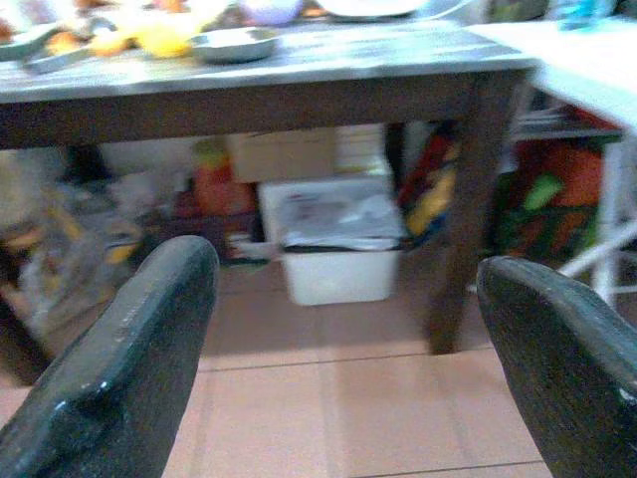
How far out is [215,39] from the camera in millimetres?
685

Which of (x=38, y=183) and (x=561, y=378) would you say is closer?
(x=561, y=378)

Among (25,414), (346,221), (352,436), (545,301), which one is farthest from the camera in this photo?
(346,221)

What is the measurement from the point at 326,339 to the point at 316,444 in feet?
0.895

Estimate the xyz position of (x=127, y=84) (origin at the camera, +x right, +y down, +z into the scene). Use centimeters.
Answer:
(-27.1, -21.4, 55.6)

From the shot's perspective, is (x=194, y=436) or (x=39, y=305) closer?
(x=194, y=436)

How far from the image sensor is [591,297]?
2.90 inches

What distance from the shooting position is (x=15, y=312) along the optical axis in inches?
34.59

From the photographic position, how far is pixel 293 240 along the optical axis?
99.9cm

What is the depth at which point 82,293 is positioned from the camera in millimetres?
1128

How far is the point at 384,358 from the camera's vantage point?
39.57 inches

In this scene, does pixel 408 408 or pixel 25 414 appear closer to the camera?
pixel 25 414

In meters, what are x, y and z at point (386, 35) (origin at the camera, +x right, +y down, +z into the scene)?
(0.121, -0.387, 0.767)

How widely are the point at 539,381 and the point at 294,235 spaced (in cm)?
93.8

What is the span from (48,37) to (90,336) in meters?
1.044

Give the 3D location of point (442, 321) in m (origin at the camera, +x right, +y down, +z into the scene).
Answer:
(0.281, 0.195, 0.954)

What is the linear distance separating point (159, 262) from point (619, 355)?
0.082 m

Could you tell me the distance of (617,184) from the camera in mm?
738

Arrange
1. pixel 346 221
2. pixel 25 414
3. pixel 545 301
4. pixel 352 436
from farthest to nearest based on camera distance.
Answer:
pixel 346 221, pixel 352 436, pixel 545 301, pixel 25 414

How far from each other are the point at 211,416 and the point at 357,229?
552 mm

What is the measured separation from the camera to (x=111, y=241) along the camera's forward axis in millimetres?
1092

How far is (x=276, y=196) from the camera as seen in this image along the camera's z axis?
1.167 m

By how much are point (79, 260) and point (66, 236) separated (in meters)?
0.071
